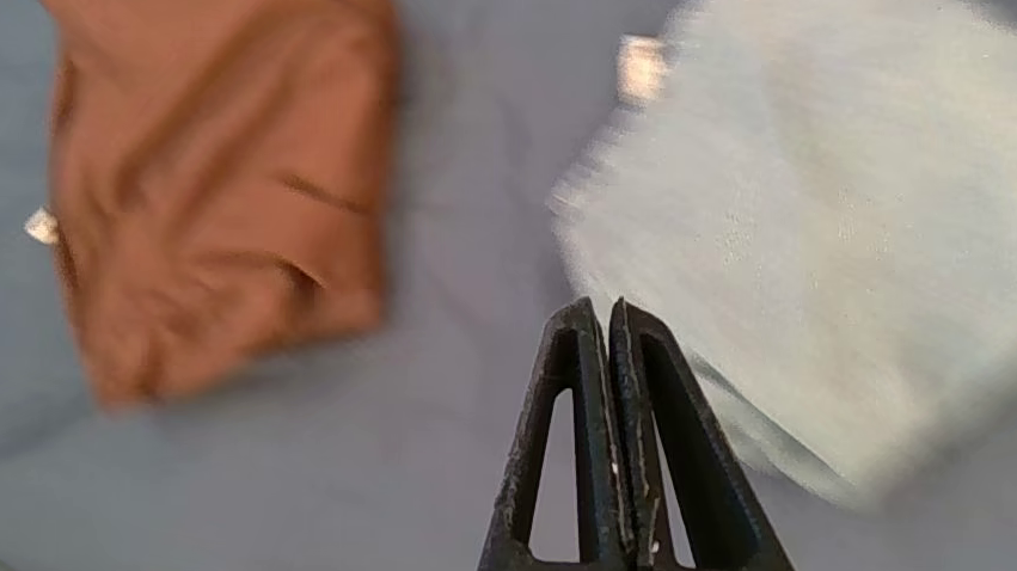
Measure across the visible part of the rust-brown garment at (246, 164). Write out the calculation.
Real size ≈ 22.0 cm
Endpoints: (52, 184), (388, 151)
Apparent size = √((388 - 52)² + (184 - 151)²) = 338 px
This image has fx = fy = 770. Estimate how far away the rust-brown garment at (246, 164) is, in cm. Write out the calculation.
Depth = focal length · real size / apparent size = 770 · 22.0 / 338 = 50.1 cm
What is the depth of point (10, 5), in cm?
59.5
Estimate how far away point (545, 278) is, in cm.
45.7
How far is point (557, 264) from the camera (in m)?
0.458
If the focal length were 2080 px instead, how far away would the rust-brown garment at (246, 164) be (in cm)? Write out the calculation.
Depth = focal length · real size / apparent size = 2080 · 22.0 / 338 = 135.4 cm
